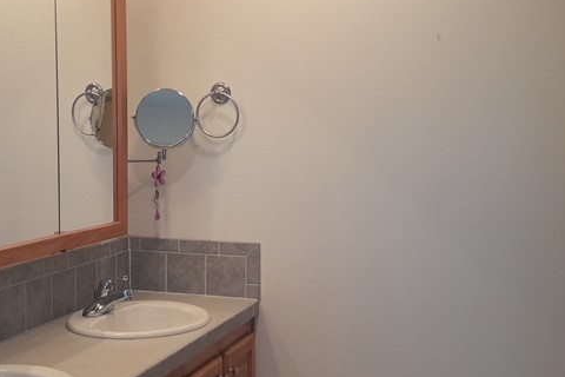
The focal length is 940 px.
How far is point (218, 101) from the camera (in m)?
3.18
